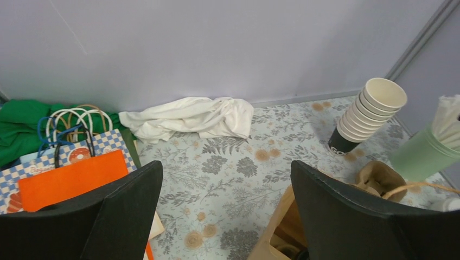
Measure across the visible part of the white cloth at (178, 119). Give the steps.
True size ≈ 38.5 cm
Endpoints: (121, 123), (252, 116)
Apparent size = √((252 - 121)² + (123 - 116)²) = 131 px
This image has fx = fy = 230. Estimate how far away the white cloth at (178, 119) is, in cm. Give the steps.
Distance = focal length × true size / apparent size = 230 × 38.5 / 131 = 67.6 cm
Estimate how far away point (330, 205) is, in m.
0.091
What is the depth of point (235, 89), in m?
0.730
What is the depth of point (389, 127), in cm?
77.4
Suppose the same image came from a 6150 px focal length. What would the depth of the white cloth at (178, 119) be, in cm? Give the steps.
Distance = focal length × true size / apparent size = 6150 × 38.5 / 131 = 1807.4 cm
